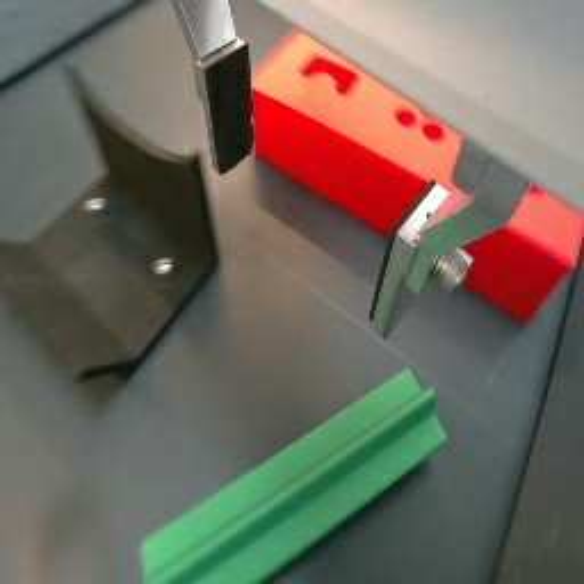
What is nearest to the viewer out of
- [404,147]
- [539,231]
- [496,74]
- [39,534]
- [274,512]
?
[496,74]

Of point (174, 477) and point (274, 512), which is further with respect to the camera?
point (174, 477)

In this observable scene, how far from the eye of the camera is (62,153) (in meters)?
0.308

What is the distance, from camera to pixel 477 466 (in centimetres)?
19.5

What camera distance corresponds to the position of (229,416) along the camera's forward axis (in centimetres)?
20.7

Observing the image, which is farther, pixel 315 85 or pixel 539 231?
pixel 315 85

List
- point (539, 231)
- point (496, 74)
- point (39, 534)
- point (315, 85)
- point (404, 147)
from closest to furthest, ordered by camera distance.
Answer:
point (496, 74) → point (39, 534) → point (539, 231) → point (404, 147) → point (315, 85)

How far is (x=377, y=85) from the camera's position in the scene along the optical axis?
266 millimetres

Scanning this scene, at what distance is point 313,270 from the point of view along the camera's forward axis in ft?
0.830

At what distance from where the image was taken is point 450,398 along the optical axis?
212 mm

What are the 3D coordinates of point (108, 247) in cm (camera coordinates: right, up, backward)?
(-12.7, 2.4, -25.4)

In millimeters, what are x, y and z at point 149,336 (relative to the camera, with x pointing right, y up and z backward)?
(-85, -21, -223)

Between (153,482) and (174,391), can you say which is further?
(174,391)

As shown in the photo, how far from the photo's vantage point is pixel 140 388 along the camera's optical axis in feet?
0.705

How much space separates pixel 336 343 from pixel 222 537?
11.1 centimetres

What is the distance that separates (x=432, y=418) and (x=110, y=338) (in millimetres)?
190

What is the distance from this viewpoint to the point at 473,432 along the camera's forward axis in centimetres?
20.3

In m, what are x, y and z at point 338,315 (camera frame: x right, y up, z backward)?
(0.035, -0.012, -0.237)

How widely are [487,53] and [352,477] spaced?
0.488 feet

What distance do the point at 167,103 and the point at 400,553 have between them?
0.331 m

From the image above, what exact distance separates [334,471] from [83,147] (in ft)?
0.969

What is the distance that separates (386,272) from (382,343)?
0.116 m

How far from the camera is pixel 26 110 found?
33.5 cm
